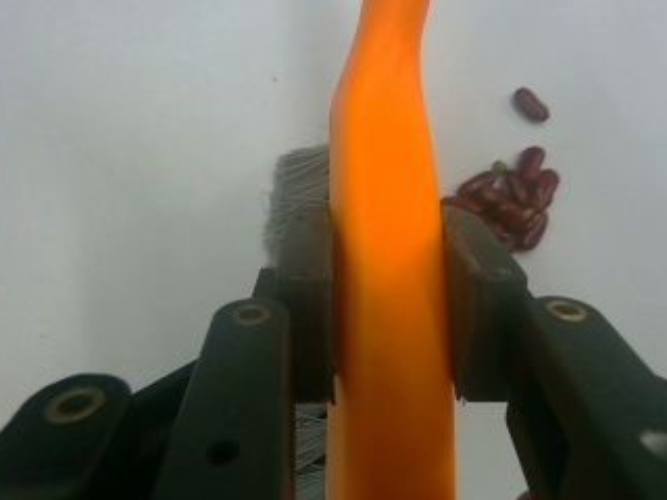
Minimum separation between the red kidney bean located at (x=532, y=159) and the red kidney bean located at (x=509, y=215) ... 0.4 inches
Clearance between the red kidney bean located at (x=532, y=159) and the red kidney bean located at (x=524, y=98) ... 0.5 inches
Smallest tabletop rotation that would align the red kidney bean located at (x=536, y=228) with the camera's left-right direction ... 59°
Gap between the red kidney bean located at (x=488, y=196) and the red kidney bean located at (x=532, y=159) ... 0.3 inches
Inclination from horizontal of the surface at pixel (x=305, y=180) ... 5°
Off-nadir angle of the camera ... 17°
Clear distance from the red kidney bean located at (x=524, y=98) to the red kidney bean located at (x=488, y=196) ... 1.3 inches
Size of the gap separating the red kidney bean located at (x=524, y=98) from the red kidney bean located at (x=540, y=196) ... 0.8 inches
